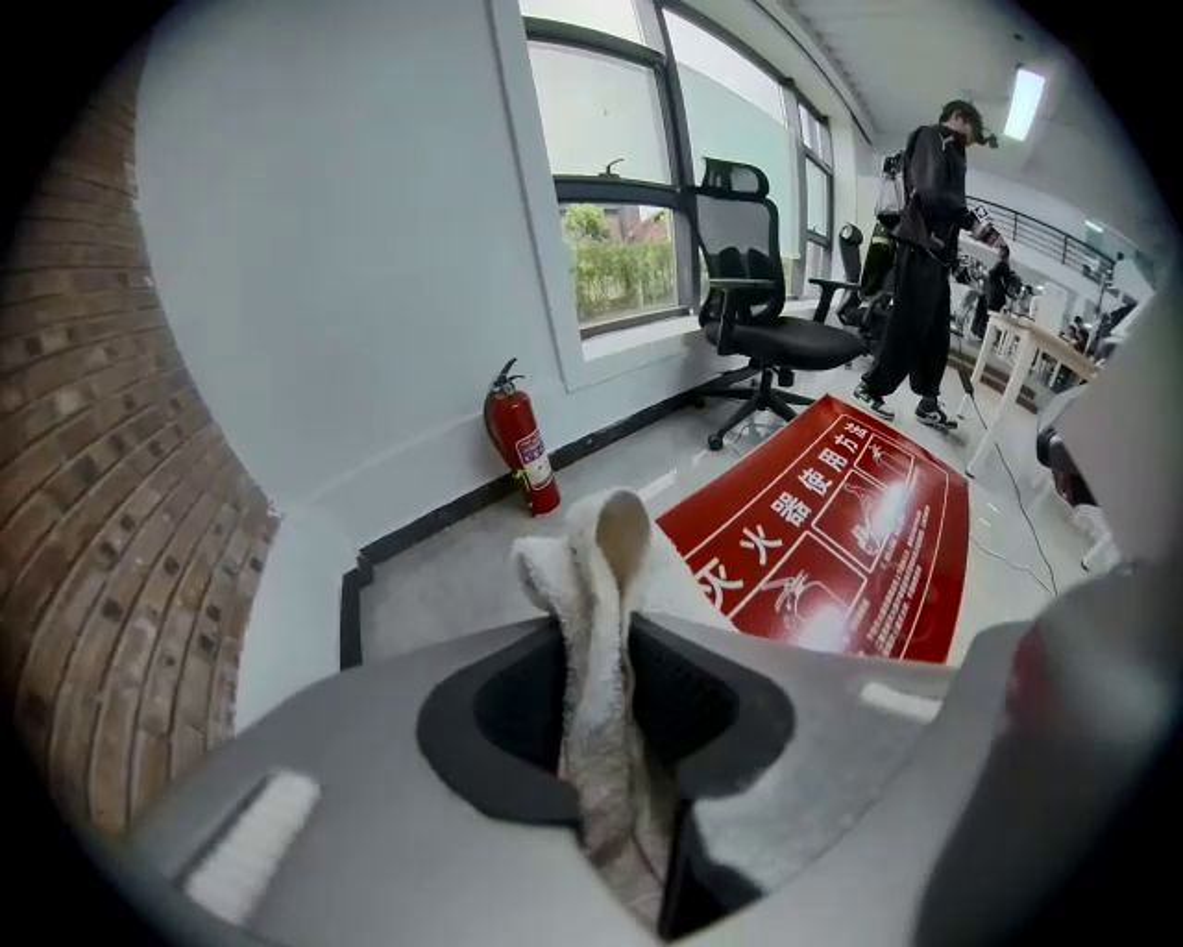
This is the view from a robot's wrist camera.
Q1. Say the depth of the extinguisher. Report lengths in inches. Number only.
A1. 29.0

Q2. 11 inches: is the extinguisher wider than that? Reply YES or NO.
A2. NO

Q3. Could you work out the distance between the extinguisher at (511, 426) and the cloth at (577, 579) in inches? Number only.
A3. 27.6

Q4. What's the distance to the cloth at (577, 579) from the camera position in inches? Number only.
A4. 3.7

